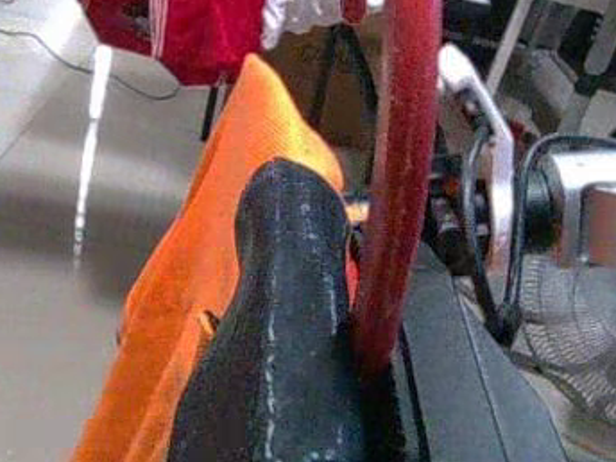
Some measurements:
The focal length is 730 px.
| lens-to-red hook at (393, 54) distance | 6.0 centimeters. |
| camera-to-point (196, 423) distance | 6.6 centimeters. |
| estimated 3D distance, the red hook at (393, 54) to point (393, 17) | 0.3 centimeters. |
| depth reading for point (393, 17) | 6.0 centimeters. |
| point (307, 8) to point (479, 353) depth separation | 80.2 centimeters. |
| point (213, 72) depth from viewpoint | 84.7 centimeters. |
